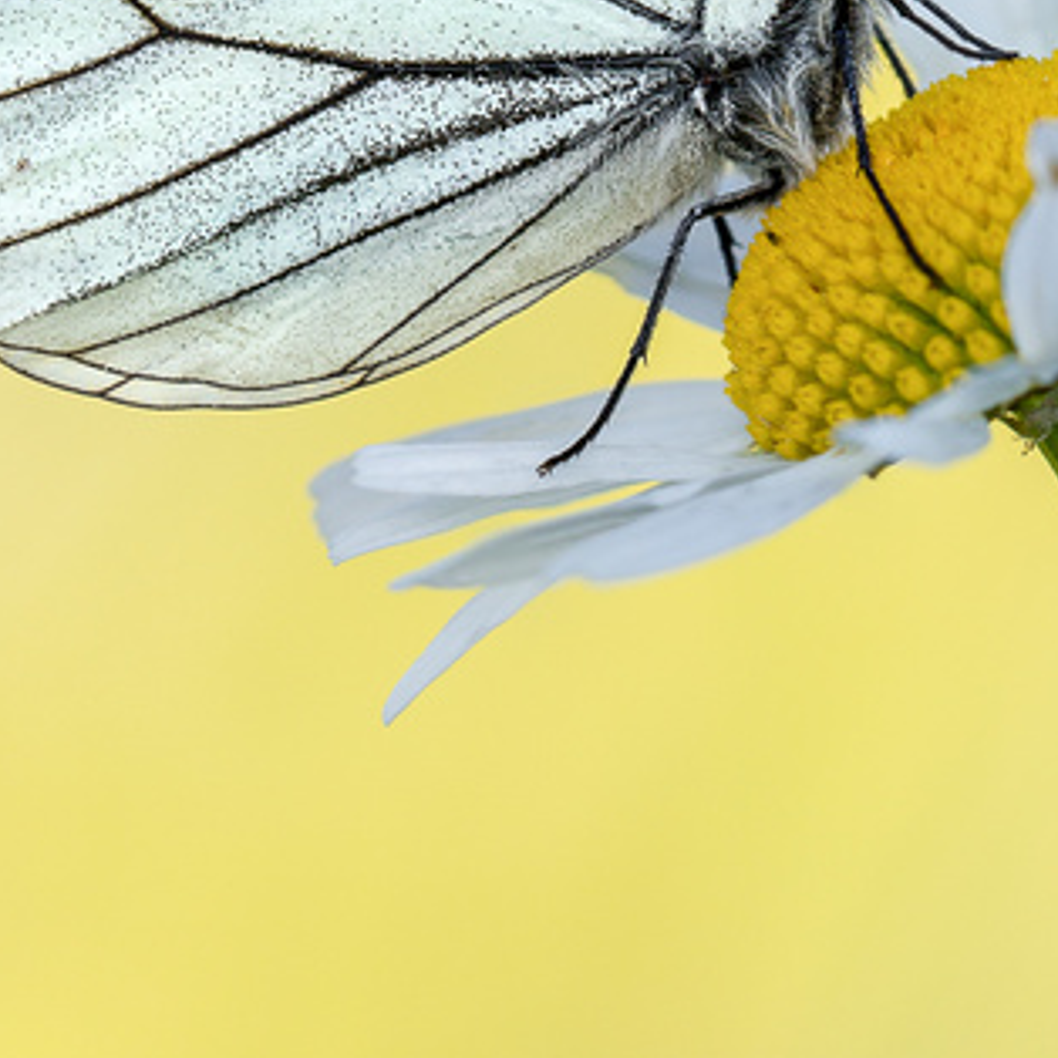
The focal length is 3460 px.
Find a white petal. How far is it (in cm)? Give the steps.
Pixel: (641, 530)
Endpoints: (402, 587), (867, 470)
Size in pixels = √((867 − 402)² + (587 − 470)²) = 479 px
Real size ≈ 1.2 cm
Depth = focal length × real size / size in pixels = 3460 × 1.2 / 479 = 8.7 cm
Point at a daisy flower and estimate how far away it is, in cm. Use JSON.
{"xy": [1015, 210], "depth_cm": 8.7}
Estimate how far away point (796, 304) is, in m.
0.090
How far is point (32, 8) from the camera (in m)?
0.105
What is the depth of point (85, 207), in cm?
10.4
